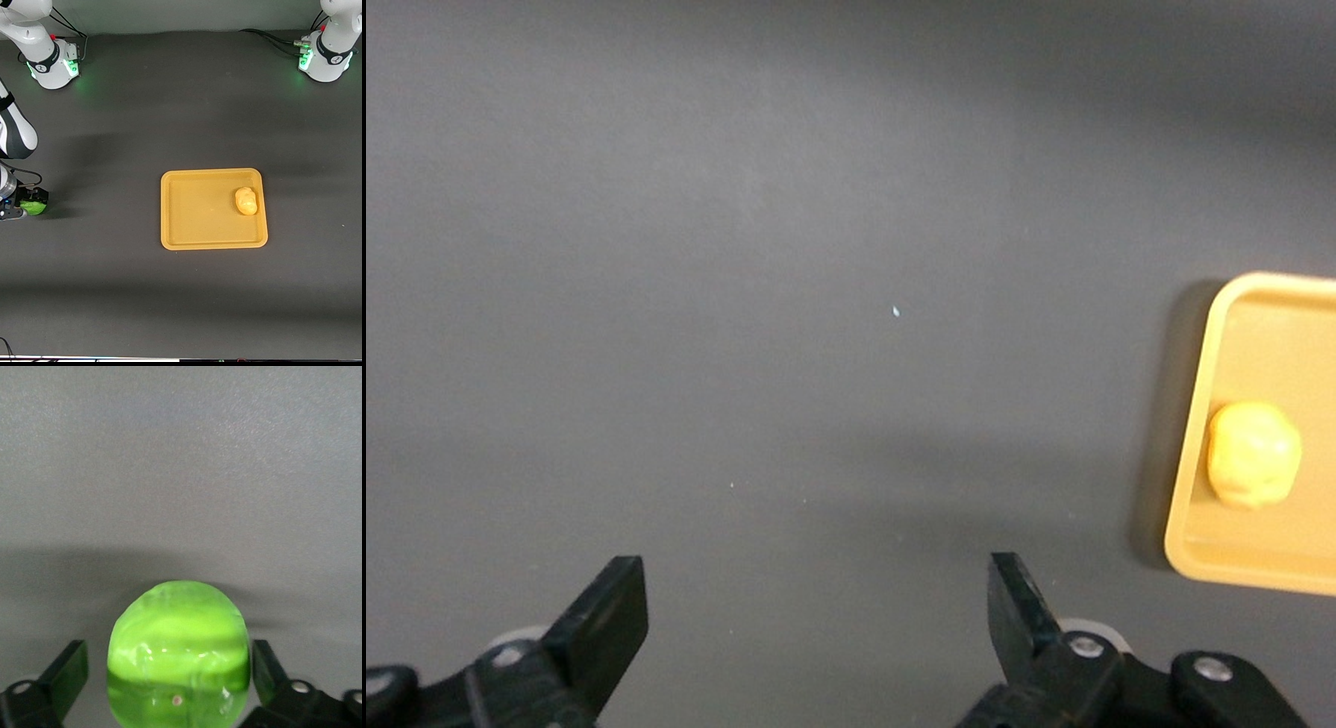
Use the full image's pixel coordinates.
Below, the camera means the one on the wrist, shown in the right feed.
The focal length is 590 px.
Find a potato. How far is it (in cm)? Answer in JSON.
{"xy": [1253, 450], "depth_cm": 46.7}
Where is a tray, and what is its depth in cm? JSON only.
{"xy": [1193, 552], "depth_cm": 51.1}
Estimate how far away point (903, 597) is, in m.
0.542
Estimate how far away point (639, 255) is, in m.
0.504
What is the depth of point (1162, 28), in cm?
46.7
